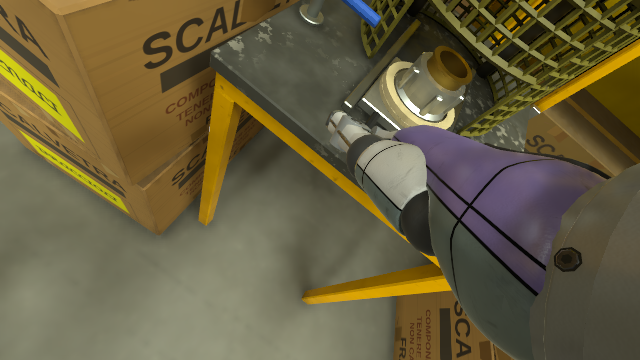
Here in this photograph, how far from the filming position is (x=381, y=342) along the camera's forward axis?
0.88 meters

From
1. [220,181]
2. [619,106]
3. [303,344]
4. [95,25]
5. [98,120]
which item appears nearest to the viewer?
[95,25]

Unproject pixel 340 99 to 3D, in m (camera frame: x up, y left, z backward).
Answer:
(0.098, -0.025, -0.340)

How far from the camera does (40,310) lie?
0.60 meters

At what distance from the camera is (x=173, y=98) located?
15.35 inches

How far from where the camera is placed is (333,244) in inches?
37.25

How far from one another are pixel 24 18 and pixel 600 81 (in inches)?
88.50

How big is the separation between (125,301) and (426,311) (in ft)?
2.60

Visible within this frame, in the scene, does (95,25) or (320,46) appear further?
(320,46)

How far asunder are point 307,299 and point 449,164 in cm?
79.4

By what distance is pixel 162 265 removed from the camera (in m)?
0.73

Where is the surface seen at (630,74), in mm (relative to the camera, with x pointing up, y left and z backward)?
(549, -1617, -1457)

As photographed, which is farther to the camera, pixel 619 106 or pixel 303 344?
pixel 619 106

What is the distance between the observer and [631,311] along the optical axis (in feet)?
0.11

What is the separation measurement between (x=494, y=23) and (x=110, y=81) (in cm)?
38.5

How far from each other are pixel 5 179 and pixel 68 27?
73.4 cm

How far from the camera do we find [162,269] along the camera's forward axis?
28.49 inches

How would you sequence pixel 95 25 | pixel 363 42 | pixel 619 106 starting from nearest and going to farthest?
pixel 95 25, pixel 363 42, pixel 619 106

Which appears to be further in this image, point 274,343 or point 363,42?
point 274,343

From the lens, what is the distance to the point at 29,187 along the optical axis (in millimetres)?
683

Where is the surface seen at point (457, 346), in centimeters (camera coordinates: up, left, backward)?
(-40.7, -33.6, -68.3)

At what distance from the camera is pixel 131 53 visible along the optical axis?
27.8 cm

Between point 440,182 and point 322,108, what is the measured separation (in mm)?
258
